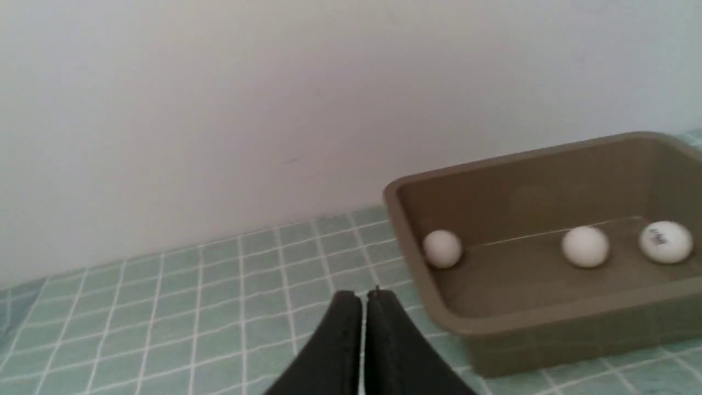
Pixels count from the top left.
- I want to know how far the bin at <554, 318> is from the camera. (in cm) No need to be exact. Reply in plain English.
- It's roughly 32 cm from the lens.
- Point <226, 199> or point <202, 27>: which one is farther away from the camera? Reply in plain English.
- Point <226, 199> is the more distant one.
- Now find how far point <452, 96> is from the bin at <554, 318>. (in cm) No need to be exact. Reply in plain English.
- It's about 34 cm.
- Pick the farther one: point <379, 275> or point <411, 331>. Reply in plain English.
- Point <379, 275> is farther.
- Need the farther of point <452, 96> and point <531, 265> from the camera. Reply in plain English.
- Point <452, 96>, I'd say.
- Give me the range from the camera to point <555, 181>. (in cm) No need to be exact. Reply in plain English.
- It's 52 cm away.
